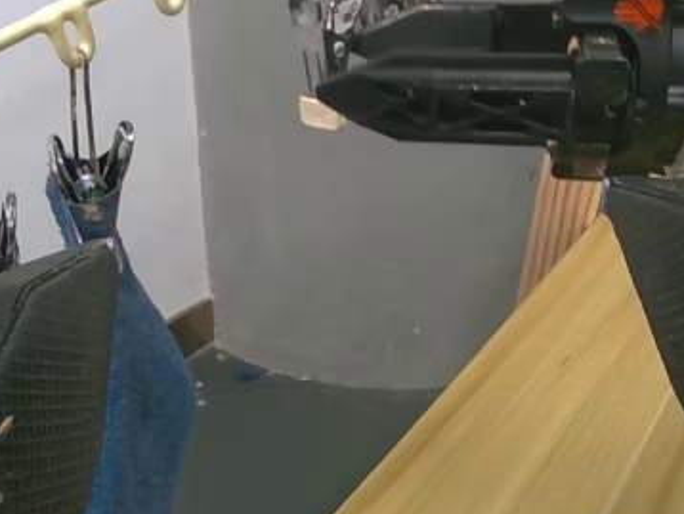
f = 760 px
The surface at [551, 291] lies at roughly 49.4 cm from the camera.
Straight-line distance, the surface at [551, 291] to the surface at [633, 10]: 32.1 cm.
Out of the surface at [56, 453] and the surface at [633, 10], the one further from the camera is the surface at [633, 10].
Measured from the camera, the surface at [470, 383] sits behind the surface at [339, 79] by 22.4 cm.
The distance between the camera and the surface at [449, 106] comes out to 20.0 cm.
